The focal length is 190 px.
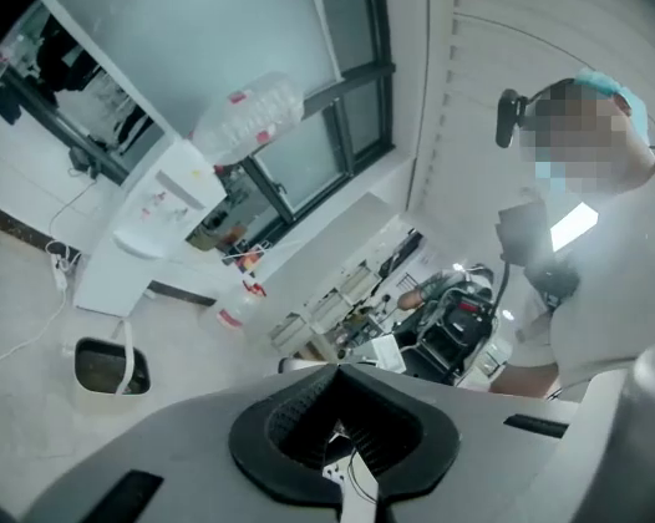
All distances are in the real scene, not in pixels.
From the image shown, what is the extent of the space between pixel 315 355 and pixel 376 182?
2.25 meters

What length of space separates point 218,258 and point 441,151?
2.62 meters

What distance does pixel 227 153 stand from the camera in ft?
2.13

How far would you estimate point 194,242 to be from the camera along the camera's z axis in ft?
3.75

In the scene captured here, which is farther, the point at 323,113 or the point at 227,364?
the point at 323,113

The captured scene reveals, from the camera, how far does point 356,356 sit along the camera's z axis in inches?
10.99

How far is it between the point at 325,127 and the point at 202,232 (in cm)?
130.3

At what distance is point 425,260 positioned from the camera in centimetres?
731.0

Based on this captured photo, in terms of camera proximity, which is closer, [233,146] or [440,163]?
[233,146]

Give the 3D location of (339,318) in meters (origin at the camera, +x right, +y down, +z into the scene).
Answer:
(0.133, 0.645, 2.068)

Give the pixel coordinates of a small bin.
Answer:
(103, 367)

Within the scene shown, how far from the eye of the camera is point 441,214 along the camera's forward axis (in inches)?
101.63

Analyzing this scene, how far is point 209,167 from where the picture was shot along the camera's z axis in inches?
25.15

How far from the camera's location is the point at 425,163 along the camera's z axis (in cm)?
210.3

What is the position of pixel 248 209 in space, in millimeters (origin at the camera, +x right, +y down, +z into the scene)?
(-784, -518, 1772)

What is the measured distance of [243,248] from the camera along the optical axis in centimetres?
148.6

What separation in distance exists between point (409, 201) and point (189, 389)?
3.26 meters

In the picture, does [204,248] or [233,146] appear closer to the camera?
[233,146]
